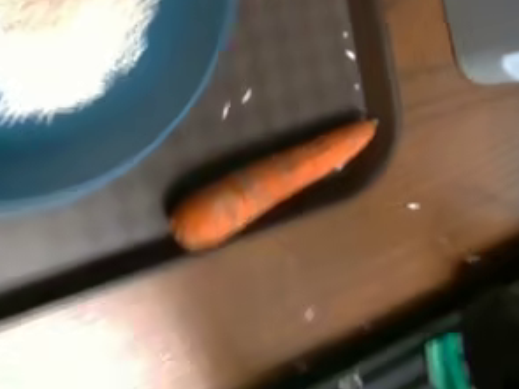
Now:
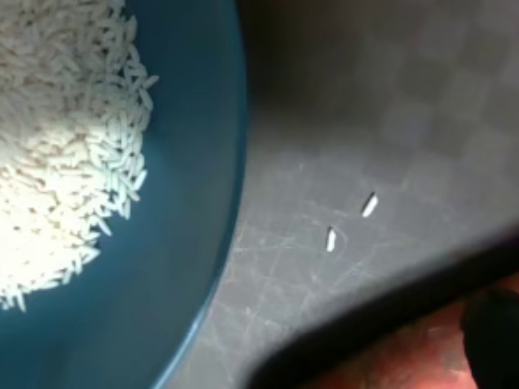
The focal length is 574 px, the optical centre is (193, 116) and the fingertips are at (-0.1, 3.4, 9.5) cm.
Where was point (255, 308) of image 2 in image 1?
[179, 149]
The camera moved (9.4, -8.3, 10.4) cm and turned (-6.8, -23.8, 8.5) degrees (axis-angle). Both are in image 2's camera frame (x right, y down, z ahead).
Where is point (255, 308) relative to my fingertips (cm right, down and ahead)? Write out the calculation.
In image 1: (179, 149)
Lens distortion: small
Corrected for the turn = (179, 149) rotated by (6.8, 23.8, -8.5) degrees = (429, 63)
Disparity in y = 63 - 308 = -245 px
Pixels from centre = 63 - 116 = -53 px
Depth = (focal length * move down - pixels from centre * move ahead) / disparity = (574 * (-8.3) - (-53) * 10.4) / (-245) = (-4764.2 - (-551.2)) / (-245) = -4213 / (-245) = 17.2 cm
Right of the camera = (x - centre x) * depth / focal length = (255 - 193) * 17.2 / 574 = 1.9 cm
Down from the camera = (y - centre y) * depth / focal length = (308 - 116) * 17.2 / 574 = 5.8 cm
From the fingertips = (right, down, depth) - fingertips = (1.9, 5.8, 17.2) - (-0.1, 3.4, 9.5) = (2.0, 2.4, 7.7) cm
Between the fingers? no
